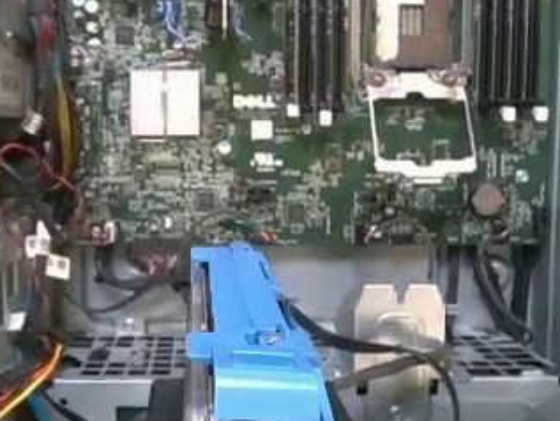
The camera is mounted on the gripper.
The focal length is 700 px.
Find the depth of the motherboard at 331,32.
Roughly 0.444 m.

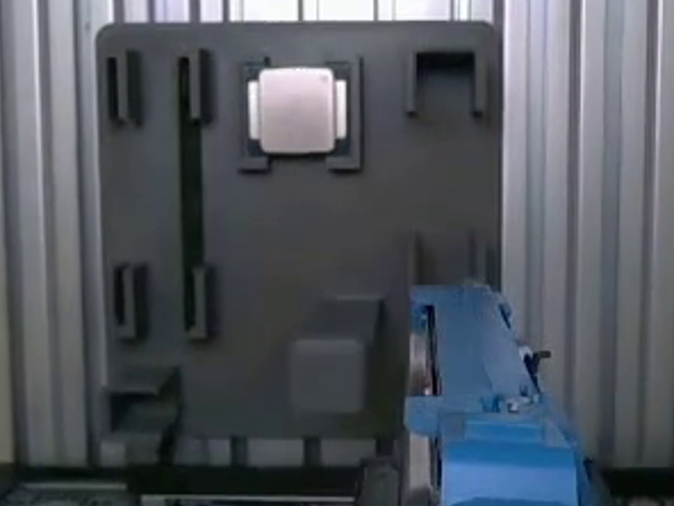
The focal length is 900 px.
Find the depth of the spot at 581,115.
Roughly 0.457 m.

